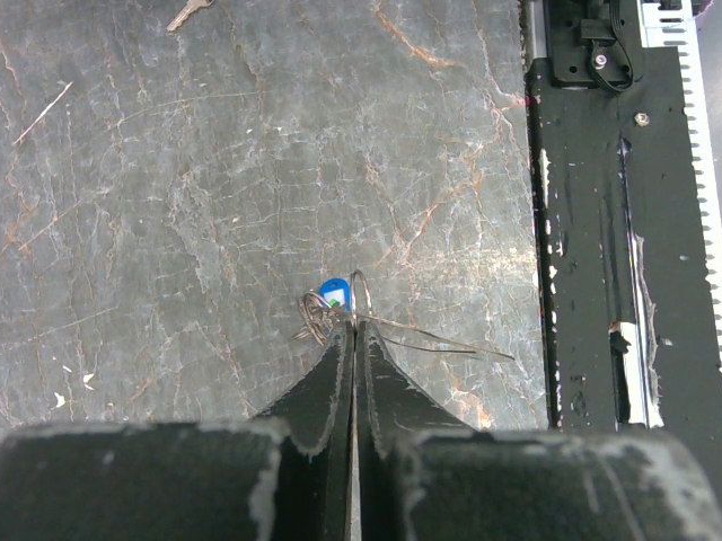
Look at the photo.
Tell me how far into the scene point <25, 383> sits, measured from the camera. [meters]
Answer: 0.355
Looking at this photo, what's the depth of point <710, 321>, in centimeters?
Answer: 34.1
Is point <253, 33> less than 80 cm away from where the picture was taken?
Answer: Yes.
